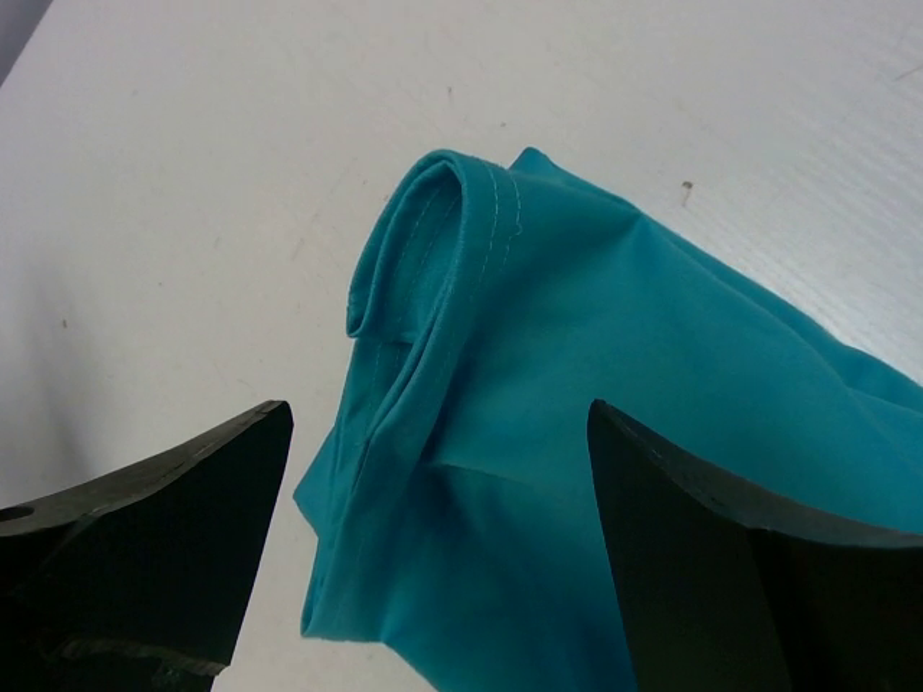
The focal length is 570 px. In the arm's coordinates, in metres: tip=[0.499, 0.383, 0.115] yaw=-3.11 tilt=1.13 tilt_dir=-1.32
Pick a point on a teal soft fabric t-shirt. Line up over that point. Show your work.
Teal soft fabric t-shirt: pixel (517, 296)
Where the gripper would land: (525, 432)
Gap right in the picture ~ 0.002 m
Gap up in the picture ~ 0.050 m
Picture right, in the arm's axes = (cos(yaw), sin(yaw)) = (cos(-3.11), sin(-3.11)) = (-1.000, -0.032)
Picture up, in the arm's axes = (-sin(yaw), cos(yaw)) = (0.032, -1.000)
Move = gap right * picture right + gap up * picture up = 0.002 * (-1.000, -0.032) + 0.050 * (0.032, -1.000) = (0.000, -0.050) m
Goal = tip + move = (0.499, 0.383) + (0.000, -0.050) = (0.499, 0.333) m
Length of the move = sqrt(0.000**2 + (-0.050)**2) = 0.050 m
Lined up before moving (within 0.02 m)? 0.050 >= 0.02, so no
